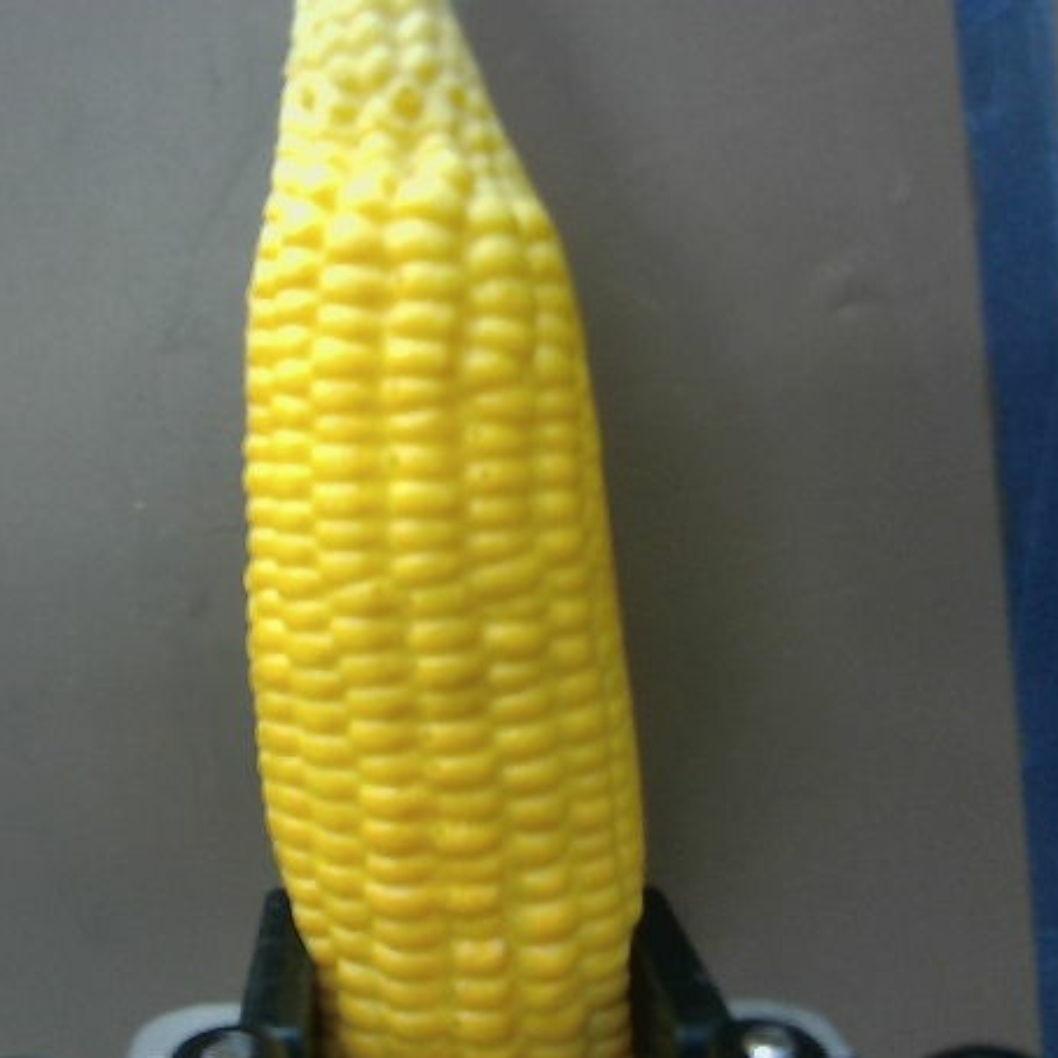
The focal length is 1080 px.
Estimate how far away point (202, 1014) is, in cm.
20.1
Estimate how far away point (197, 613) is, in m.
0.179
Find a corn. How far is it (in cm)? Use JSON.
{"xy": [447, 741], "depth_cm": 12.2}
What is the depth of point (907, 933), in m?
0.155
